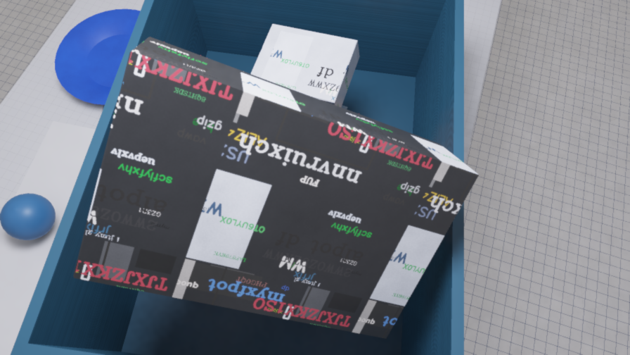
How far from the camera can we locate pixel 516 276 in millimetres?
1296

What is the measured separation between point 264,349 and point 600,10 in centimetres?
189.5

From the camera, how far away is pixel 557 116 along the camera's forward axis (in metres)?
1.517

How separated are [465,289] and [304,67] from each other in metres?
1.048

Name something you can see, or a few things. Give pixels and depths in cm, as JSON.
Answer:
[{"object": "box", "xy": [308, 62], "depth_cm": 43.1}, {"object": "ball", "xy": [27, 216], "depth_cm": 45.7}]

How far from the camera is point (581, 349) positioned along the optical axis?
1.222 m

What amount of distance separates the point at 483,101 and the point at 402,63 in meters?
1.079

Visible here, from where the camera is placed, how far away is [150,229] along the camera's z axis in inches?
10.08

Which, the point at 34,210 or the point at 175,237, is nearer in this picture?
the point at 175,237

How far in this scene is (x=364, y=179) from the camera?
268 mm

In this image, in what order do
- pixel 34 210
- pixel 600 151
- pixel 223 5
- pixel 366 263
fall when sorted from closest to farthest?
pixel 366 263, pixel 34 210, pixel 223 5, pixel 600 151

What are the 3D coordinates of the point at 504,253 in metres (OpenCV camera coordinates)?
(0.566, 0.226, 1.322)

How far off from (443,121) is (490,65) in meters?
1.339

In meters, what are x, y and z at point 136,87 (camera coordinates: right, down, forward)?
(-0.090, -0.045, 0.223)

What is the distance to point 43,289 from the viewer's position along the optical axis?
0.310 metres

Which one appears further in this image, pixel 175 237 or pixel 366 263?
pixel 366 263

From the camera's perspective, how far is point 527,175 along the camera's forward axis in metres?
1.426

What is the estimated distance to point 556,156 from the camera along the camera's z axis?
1.455m
